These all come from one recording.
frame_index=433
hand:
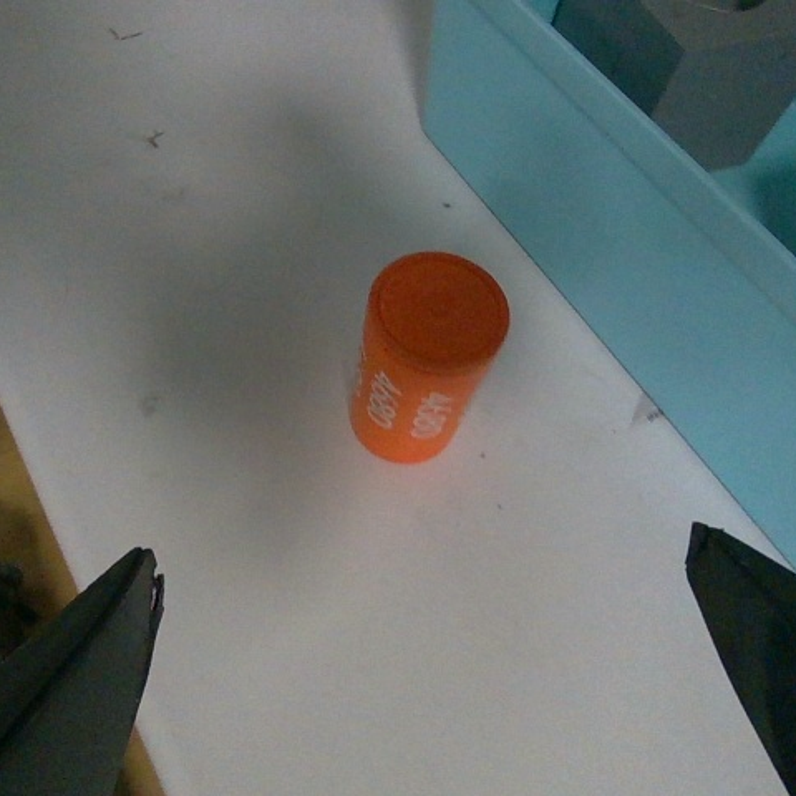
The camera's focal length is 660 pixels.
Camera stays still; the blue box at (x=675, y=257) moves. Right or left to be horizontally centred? Left
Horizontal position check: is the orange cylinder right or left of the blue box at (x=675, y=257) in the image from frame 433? Left
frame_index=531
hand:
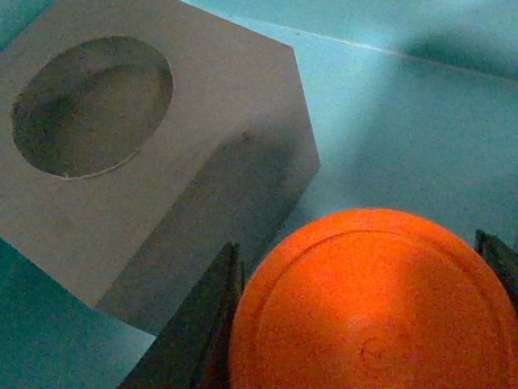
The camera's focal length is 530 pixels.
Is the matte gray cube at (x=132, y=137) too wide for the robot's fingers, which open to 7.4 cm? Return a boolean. True
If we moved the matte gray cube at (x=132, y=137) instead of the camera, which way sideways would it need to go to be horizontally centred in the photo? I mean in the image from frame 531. Right
